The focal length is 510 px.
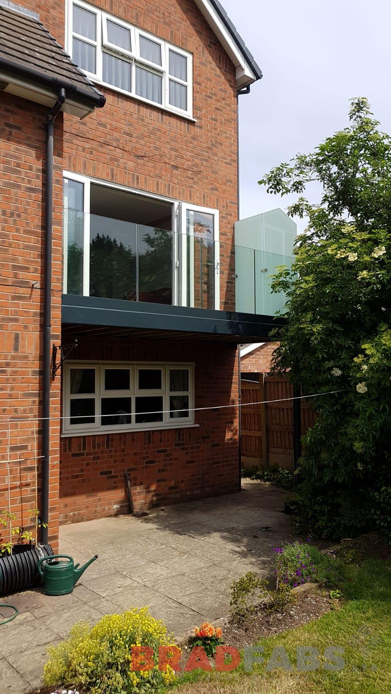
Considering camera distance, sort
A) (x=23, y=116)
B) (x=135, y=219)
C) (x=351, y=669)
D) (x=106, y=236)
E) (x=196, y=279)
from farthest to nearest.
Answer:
1. (x=135, y=219)
2. (x=196, y=279)
3. (x=106, y=236)
4. (x=23, y=116)
5. (x=351, y=669)

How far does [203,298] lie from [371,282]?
2963 millimetres

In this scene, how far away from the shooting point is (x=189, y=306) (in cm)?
853

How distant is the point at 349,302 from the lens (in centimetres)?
712

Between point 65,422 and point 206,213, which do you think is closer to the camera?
point 65,422

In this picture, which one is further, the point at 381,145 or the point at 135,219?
the point at 135,219

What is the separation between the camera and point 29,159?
6.21 metres

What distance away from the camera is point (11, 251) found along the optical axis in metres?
6.01

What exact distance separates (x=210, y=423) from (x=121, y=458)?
2195 millimetres

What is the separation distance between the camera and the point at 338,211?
340 inches

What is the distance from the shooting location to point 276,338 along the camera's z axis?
28.7 feet

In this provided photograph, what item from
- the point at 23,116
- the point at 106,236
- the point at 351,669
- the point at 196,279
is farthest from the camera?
the point at 196,279

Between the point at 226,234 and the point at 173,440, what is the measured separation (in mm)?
4320

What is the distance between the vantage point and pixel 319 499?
7.50 meters

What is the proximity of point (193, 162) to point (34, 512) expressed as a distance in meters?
7.11

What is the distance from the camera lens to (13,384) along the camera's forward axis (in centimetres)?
594

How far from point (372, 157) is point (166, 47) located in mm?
4616

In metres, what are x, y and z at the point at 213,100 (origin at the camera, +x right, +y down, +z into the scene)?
(0.38, -5.06, 10.45)

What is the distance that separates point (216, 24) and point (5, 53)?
6.12m

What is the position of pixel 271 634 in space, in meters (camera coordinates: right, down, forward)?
(0.67, 2.54, 4.49)

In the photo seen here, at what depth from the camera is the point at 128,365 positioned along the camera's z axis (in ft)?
30.2

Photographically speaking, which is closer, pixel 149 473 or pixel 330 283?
pixel 330 283

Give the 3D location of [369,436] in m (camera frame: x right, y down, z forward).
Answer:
(2.18, 1.13, 6.40)
